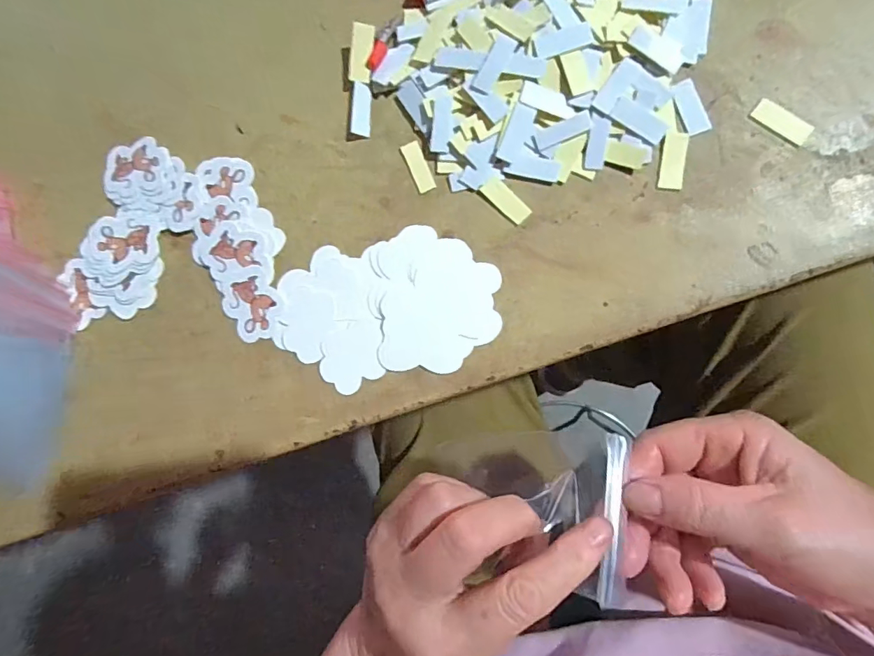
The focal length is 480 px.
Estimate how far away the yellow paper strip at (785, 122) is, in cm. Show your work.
Endpoints: (755, 106), (808, 139)
Physical span: about 3.0 cm
Apparent span = sqrt((808 - 755)^2 + (139 - 106)^2) = 62 px
Depth = focal length * physical span / apparent span = 480 * 3.0 / 62 = 23.2 cm
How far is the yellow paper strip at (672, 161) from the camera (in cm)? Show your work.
Endpoints: (677, 131), (668, 190)
Physical span: about 3.0 cm
Apparent span = sqrt((677 - 668)^2 + (190 - 131)^2) = 60 px
Depth = focal length * physical span / apparent span = 480 * 3.0 / 60 = 24.0 cm
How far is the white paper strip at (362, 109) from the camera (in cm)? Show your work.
Endpoints: (361, 82), (359, 137)
Physical span: about 3.0 cm
Apparent span = sqrt((361 - 359)^2 + (137 - 82)^2) = 55 px
Depth = focal length * physical span / apparent span = 480 * 3.0 / 55 = 26.2 cm
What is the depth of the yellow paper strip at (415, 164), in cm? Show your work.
Endpoints: (407, 143), (429, 191)
Physical span: about 2.8 cm
Apparent span = sqrt((429 - 407)^2 + (191 - 143)^2) = 53 px
Depth = focal length * physical span / apparent span = 480 * 2.8 / 53 = 25.4 cm
